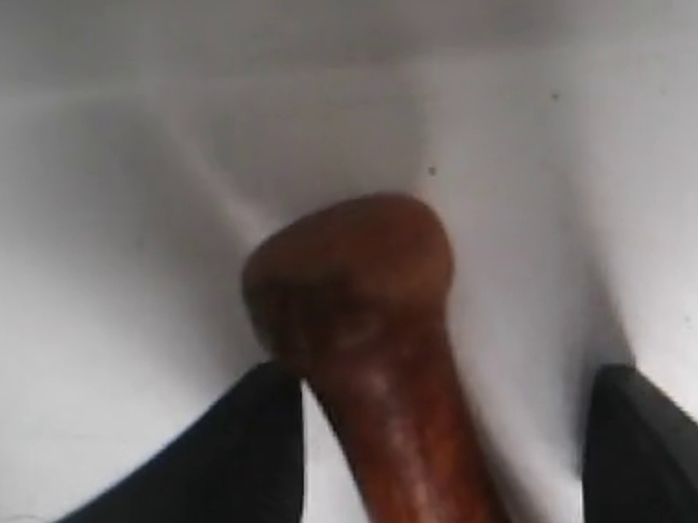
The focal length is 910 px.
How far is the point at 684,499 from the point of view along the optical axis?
86 millimetres

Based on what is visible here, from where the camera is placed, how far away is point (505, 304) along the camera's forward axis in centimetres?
11.4

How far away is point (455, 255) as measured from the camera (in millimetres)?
113

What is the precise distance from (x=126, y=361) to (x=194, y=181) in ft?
0.093

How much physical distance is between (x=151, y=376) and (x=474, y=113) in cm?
5.7

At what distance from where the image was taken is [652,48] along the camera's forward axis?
0.325ft

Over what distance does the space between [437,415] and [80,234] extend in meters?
0.051

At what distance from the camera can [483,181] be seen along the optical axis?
108 millimetres

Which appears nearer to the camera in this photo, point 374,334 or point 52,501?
point 374,334

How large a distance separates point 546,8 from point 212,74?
0.130 feet

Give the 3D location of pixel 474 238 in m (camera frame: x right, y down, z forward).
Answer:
(0.015, -0.003, 0.111)

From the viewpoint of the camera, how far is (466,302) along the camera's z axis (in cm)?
11.5

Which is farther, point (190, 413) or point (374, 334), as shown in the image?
point (190, 413)

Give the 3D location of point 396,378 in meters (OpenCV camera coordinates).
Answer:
(0.006, 0.014, 0.109)

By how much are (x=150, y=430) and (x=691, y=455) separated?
0.074m

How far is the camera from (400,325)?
107 millimetres

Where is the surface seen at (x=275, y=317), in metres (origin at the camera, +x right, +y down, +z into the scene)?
(-0.009, 0.007, 0.110)

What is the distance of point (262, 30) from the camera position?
0.347 feet

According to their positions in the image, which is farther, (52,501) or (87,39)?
(52,501)

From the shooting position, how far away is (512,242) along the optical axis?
111 millimetres

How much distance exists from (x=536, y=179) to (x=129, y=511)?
5.8cm
